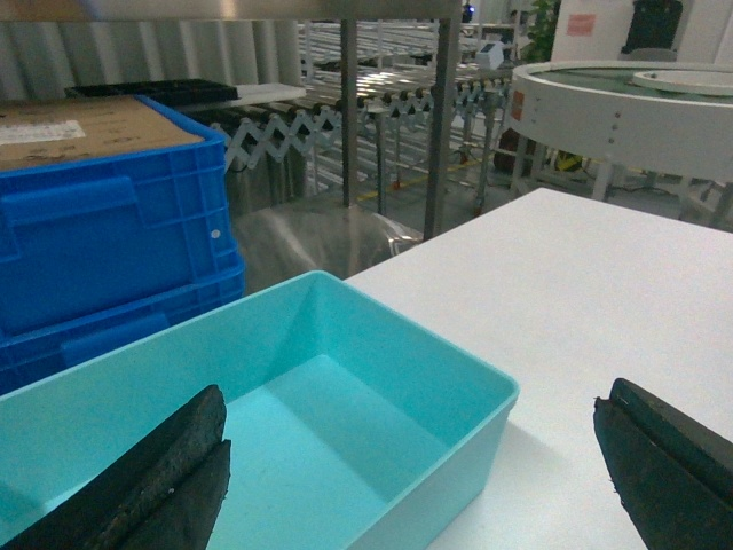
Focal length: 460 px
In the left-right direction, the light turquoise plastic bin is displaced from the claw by 1.8 cm left.
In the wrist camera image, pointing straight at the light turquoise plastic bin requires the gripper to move down.
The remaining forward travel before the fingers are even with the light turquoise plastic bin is 22.3 cm.
